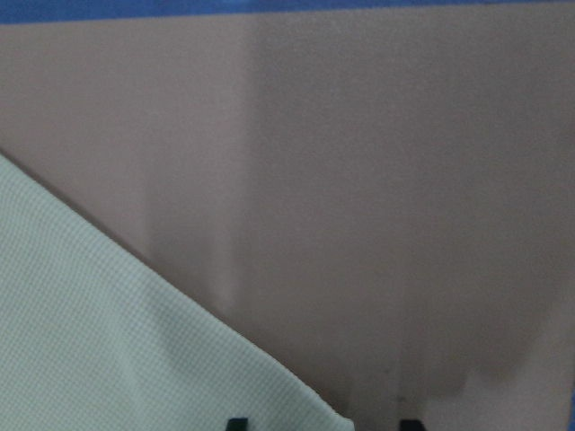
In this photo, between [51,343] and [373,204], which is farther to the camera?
[51,343]

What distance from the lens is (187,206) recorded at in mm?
152

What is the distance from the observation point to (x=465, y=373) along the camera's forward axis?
14.7 centimetres

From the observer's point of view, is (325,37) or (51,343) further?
(51,343)

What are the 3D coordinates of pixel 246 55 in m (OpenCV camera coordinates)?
(-0.014, -0.054, 0.141)

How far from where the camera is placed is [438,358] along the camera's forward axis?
0.485ft

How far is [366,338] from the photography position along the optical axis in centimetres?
15.1

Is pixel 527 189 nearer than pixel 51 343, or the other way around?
pixel 527 189

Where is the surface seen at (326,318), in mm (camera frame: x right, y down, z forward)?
(14, 38, 151)

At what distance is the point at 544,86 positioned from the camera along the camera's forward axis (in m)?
0.130

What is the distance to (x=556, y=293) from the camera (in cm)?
13.9

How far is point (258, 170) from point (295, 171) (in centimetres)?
1.3

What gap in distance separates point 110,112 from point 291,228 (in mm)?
78

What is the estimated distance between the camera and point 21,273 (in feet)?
0.534

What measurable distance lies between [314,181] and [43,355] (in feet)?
0.422

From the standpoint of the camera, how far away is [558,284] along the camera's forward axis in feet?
0.455

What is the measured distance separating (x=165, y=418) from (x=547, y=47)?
7.30 inches

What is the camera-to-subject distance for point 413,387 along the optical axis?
15.1cm

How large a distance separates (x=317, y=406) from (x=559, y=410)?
0.085 m

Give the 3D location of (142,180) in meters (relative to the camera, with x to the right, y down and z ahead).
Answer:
(-0.054, -0.012, 0.153)

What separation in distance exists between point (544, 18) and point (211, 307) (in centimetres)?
14.7
